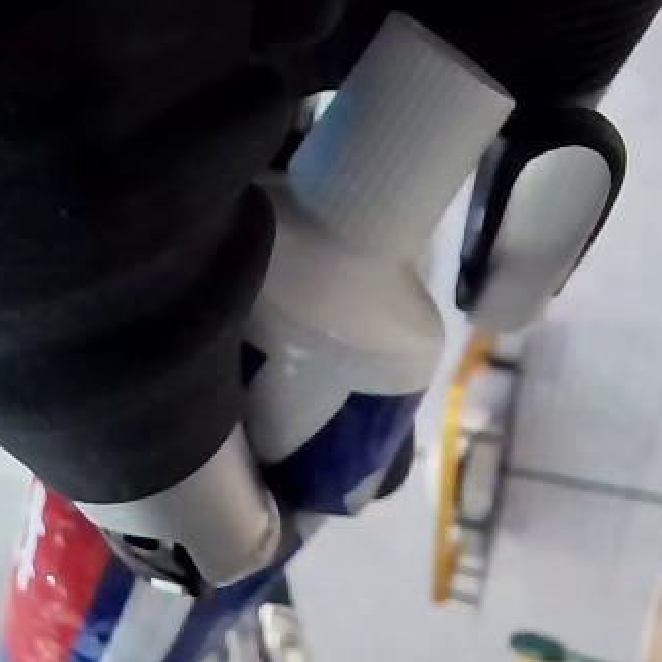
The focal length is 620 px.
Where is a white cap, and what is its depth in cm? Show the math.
Position in the image: (376, 172)
Opposite edges: (336, 234), (458, 51)
Span in the image = √((458 - 336)² + (234 - 51)²) = 220 px
True span ≈ 2.7 cm
Distance = focal length × true span / span in the image = 620 × 2.7 / 220 = 7.6 cm
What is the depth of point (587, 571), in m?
0.745
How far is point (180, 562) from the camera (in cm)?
9.5
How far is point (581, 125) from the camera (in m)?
0.100
